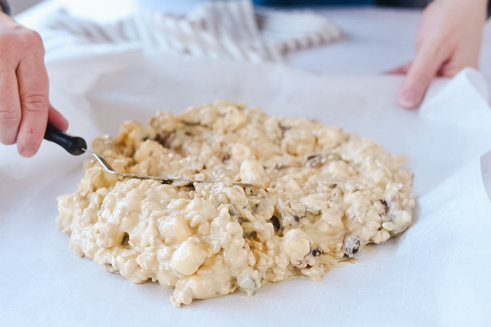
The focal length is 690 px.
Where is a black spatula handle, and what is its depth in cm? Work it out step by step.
Position in the image: (65, 140)
Endpoints: (46, 130), (85, 151)
Size in pixels = √((85 − 46)² + (151 − 130)²) = 44 px
Real size ≈ 3.5 cm
Depth = focal length × real size ÷ size in pixels = 690 × 3.5 ÷ 44 = 54.9 cm
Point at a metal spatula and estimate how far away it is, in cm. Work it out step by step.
Position in the image: (81, 147)
Endpoints: (44, 136), (250, 184)
Size in pixels = √((250 − 44)² + (184 − 136)²) = 212 px
Real size ≈ 16.9 cm
Depth = focal length × real size ÷ size in pixels = 690 × 16.9 ÷ 212 = 55.0 cm
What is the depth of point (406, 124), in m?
0.660
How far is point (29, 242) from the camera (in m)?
0.521
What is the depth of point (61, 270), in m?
0.493
